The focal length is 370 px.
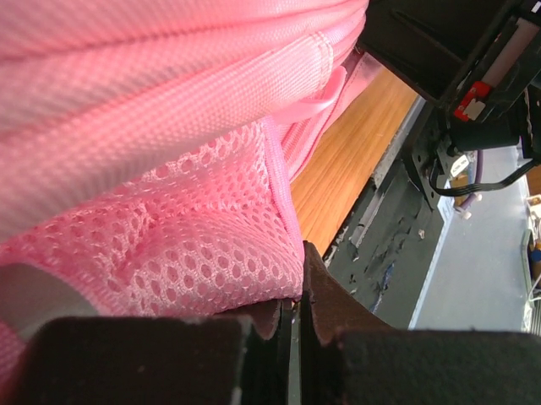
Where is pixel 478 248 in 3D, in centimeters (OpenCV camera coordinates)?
(25.6, 5.7, 42.9)

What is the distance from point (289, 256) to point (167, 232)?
0.105ft

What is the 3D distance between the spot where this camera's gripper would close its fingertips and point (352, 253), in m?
0.10

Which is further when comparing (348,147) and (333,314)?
(348,147)

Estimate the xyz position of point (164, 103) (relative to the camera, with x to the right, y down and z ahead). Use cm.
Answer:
(-2.0, -1.9, 7.0)

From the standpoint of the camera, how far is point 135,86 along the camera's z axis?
0.07 metres

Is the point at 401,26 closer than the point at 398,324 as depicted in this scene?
Yes

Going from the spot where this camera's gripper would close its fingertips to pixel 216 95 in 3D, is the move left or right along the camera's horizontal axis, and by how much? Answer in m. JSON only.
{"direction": "left", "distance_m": 0.022}

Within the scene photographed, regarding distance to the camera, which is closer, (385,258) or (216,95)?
(216,95)

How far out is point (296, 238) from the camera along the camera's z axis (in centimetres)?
10.6

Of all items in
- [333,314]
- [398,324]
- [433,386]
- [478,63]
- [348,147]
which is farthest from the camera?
[398,324]

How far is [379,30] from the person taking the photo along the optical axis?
18.7 centimetres

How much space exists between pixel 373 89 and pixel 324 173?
0.310ft

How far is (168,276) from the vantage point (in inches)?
3.14

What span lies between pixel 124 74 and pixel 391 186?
247 mm

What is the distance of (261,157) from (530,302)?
2.545ft

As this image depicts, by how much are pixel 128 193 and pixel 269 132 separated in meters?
0.04

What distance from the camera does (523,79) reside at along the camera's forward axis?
14.6cm

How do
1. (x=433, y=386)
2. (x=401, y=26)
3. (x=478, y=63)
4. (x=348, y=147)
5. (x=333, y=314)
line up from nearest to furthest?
(x=433, y=386) < (x=333, y=314) < (x=478, y=63) < (x=401, y=26) < (x=348, y=147)

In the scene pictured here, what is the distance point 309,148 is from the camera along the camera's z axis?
17.5 cm

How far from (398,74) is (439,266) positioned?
21.8 cm

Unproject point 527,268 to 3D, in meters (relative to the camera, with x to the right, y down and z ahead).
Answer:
(0.465, 0.120, 0.618)

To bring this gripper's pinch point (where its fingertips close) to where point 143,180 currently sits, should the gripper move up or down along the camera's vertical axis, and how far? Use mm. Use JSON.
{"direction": "up", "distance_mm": 24}

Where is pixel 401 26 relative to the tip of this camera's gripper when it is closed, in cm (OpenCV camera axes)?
(5.6, -10.8, 3.0)

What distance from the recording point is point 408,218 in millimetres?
295

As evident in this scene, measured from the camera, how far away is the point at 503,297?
512 mm

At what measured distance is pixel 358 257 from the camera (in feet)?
0.79
